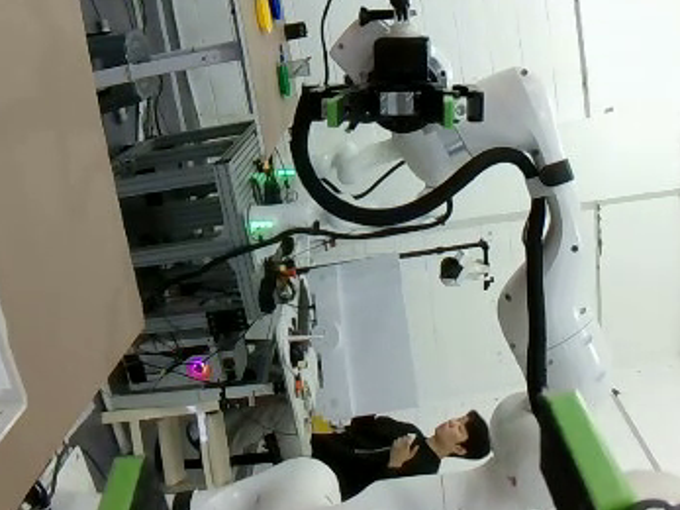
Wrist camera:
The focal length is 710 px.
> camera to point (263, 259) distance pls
Maybe 281.5cm.
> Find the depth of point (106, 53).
248.2cm, roughly.
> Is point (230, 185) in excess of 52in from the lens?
yes
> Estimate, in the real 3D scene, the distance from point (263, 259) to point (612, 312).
Straight line: 256.9cm.
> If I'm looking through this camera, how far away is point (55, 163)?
Estimated at 79.0cm.
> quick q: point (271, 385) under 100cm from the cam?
no
